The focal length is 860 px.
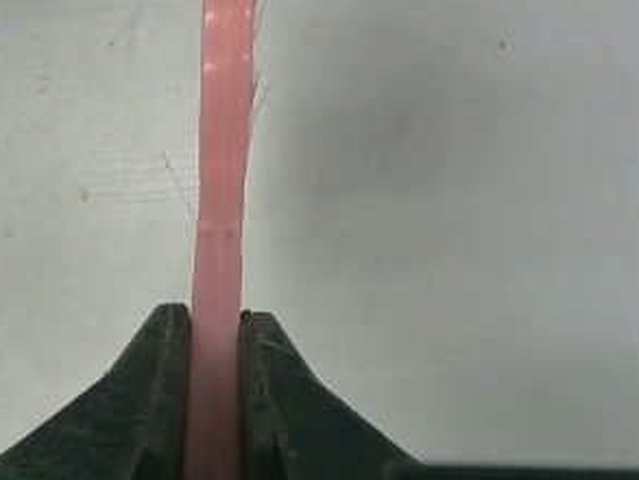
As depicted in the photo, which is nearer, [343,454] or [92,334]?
[343,454]

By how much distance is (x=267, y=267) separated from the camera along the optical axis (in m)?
0.367

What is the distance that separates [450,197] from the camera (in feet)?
1.211

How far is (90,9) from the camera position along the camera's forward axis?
14.56 inches

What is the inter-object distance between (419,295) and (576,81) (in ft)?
0.366

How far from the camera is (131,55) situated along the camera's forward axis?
36.9cm

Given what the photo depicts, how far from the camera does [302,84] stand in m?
0.370

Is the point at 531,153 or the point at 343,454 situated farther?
the point at 531,153

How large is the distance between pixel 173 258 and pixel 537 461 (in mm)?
174

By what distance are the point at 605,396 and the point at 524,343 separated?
3.9 centimetres

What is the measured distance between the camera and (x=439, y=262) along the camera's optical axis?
0.368 metres

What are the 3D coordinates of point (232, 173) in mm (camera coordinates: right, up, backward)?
(-15, 11, -145)

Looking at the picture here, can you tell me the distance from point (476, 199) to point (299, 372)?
270 mm

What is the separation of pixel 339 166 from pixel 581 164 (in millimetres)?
101

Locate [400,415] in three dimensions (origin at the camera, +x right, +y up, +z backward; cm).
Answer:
(3.3, -7.3, -36.6)

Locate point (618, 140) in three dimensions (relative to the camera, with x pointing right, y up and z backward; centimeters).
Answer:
(12.4, 4.2, -37.1)

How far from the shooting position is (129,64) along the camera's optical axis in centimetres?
36.9

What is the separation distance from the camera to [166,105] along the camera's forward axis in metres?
0.369

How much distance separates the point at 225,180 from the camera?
0.144 metres

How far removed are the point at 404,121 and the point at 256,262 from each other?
0.087m
